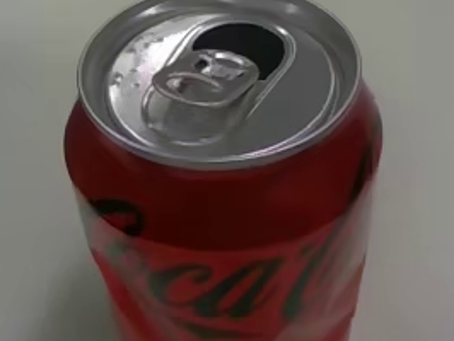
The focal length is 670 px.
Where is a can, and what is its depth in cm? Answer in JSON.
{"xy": [222, 184], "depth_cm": 11.4}
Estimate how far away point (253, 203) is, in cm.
11.6
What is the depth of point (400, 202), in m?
0.263
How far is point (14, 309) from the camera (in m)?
0.231
